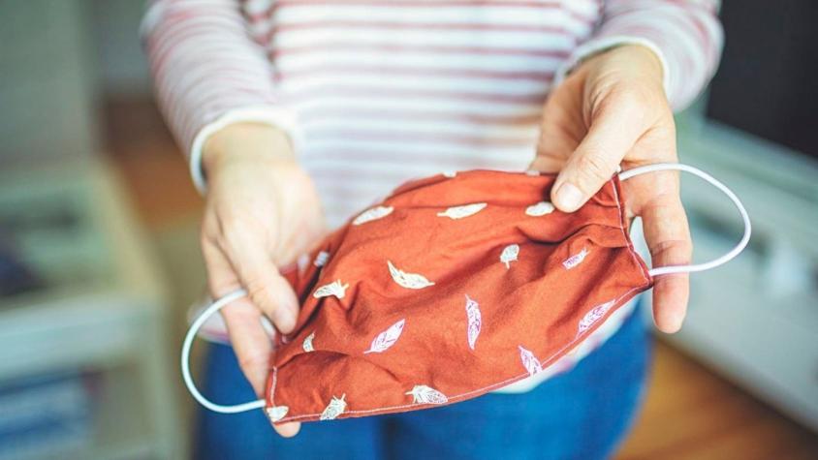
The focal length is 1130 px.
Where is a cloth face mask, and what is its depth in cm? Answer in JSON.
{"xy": [450, 295], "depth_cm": 55.2}
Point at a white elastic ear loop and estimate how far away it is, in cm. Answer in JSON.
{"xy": [716, 185], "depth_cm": 54.4}
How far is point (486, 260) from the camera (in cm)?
57.0
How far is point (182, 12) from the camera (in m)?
0.71
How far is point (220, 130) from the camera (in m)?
0.64
